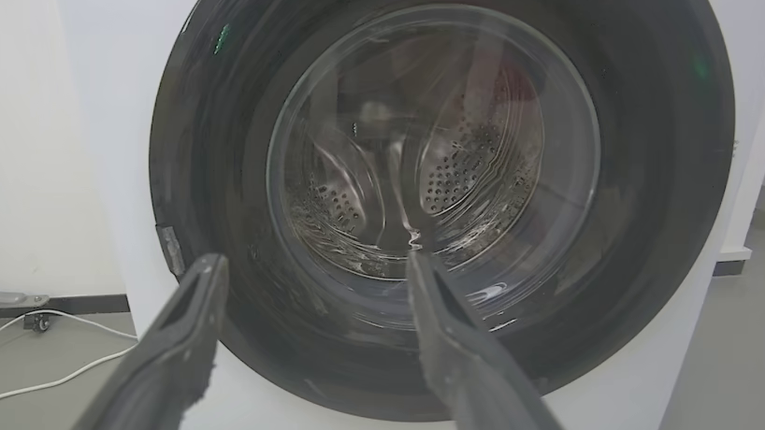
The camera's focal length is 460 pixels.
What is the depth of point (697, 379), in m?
0.838
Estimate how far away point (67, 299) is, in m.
1.152
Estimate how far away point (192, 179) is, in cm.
39.2
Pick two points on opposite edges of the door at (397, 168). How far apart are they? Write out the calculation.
Physical span ≈ 48.6 cm
Edge pixels: (151, 168), (728, 168)
Apparent span = 728 - 151 = 577 px
